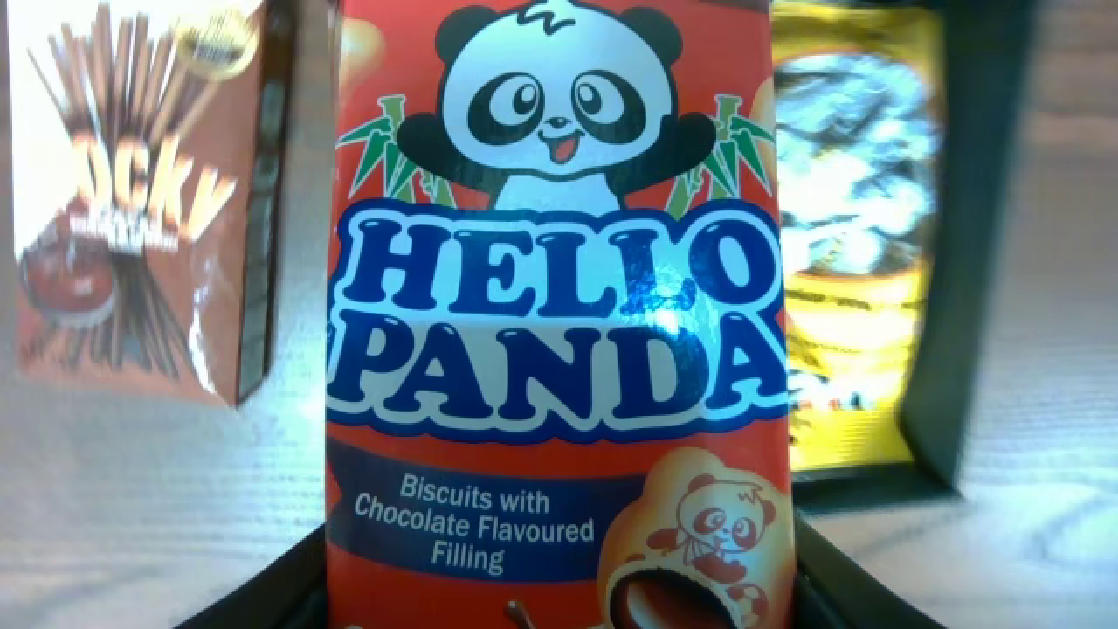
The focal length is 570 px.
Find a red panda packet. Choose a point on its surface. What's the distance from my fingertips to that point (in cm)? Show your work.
Where the fingertips would meet: at (557, 515), depth ≈ 9.5 cm
Red panda packet: at (561, 486), depth ≈ 6.1 cm
Forward = object depth − fingertip depth = 6.1 − 9.5 = -3.4 cm
Right of the fingertips ≈ 0.1 cm
Down from the fingertips ≈ -1.5 cm
Distance = √(forward² + right² + down²) = √((-3.4)² + 0.1² + (-1.5)²) = 3.7 cm
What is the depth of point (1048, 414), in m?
0.295
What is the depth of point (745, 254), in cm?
6.7
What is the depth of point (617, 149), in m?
0.068
